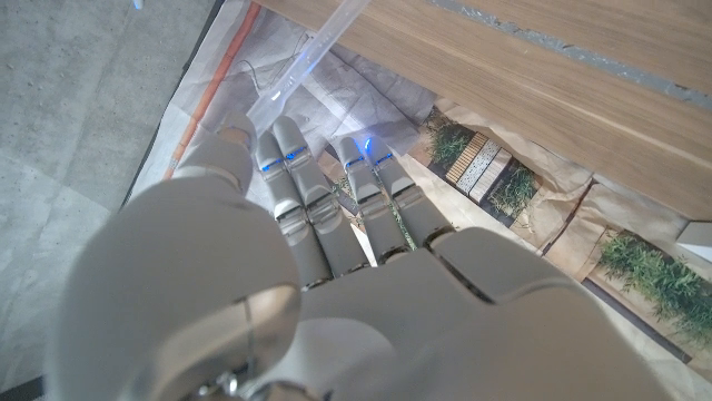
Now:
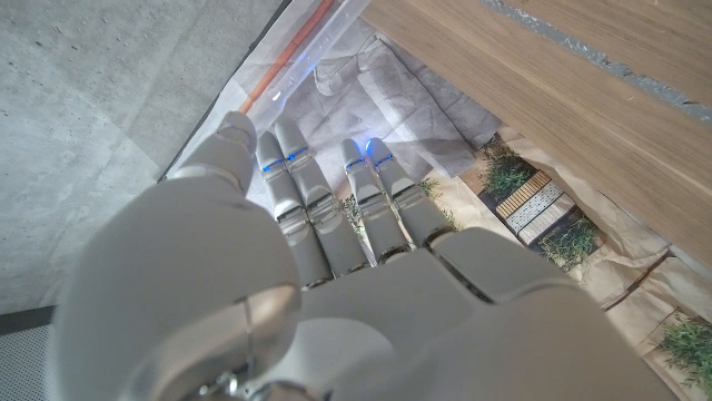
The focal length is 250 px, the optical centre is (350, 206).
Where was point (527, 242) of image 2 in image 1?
[478, 199]
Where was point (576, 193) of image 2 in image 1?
[511, 145]
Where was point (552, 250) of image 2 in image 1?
[500, 202]
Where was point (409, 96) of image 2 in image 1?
[350, 87]
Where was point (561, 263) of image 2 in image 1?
[509, 211]
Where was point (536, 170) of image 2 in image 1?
[475, 133]
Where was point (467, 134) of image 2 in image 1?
[409, 112]
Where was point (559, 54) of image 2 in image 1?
[461, 22]
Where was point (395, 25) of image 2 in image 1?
[322, 20]
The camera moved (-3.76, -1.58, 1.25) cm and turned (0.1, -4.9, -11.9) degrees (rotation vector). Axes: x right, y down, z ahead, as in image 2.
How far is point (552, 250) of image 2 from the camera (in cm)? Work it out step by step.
Same point in image 1: (500, 202)
Lens distortion: small
With the camera's turn undone = (500, 202) rotated by (-0.1, 4.9, 11.9) degrees = (528, 237)
Shift in x = 528 - 552 = -24 px
Pixels from centre = 528 - 350 = 178 px
Depth = (focal length * move right - pixels from centre * move ahead) / shift = (250 * (-3.76) - 178 * 1.25) / (-24) = (-940 - 222.5) / (-24) = -1162.5 / (-24) = 48.4 cm
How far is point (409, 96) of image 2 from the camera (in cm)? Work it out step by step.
Same point in image 1: (350, 87)
Lens distortion: small, but non-square pixels can throw off triangulation
Estimated depth ~ 63.6 cm
